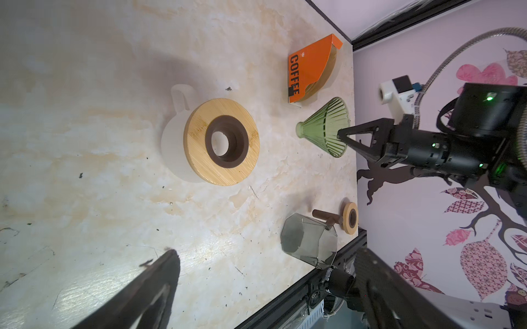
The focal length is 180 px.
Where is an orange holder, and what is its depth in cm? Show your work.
Location: (308, 65)
Edge pixels: (303, 48), (322, 86)
Size in the image = √((322 - 303)² + (86 - 48)²) = 42 px
Real size ≈ 9.3 cm
Depth = focal length × real size / size in the image = 180 × 9.3 / 42 = 39.9 cm
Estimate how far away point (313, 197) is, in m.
0.516
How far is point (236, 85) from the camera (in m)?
0.352
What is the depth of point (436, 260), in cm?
60.8
